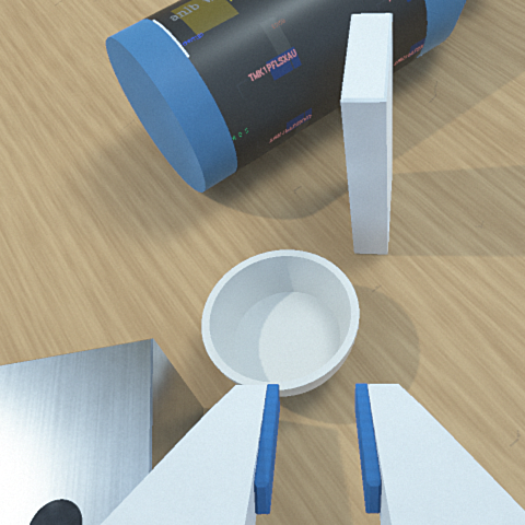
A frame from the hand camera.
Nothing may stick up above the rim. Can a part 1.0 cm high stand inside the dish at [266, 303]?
Yes
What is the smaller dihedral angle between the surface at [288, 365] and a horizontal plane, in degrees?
0°
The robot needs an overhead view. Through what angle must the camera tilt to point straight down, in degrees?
35°
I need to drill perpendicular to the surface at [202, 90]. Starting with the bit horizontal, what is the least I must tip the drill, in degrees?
40°
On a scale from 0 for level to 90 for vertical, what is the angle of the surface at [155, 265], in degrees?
0°
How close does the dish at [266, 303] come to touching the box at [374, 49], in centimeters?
1.9 cm
